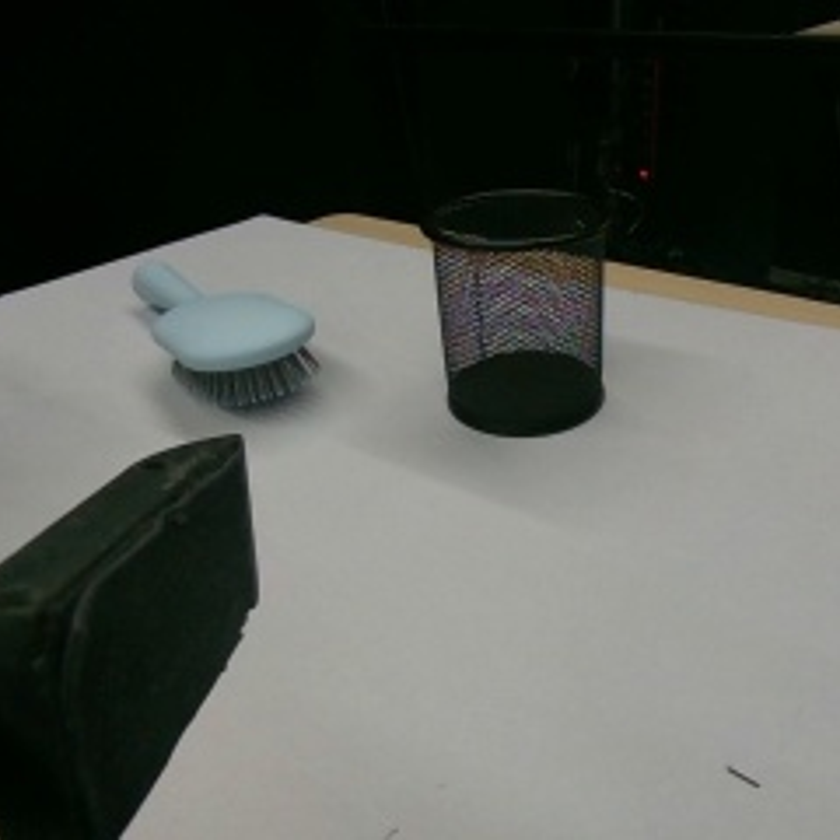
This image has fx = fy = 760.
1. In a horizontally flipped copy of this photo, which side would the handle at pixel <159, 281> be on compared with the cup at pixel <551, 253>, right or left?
right
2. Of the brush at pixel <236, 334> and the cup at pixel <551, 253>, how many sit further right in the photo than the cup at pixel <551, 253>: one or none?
none
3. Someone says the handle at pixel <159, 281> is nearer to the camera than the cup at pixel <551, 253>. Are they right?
no
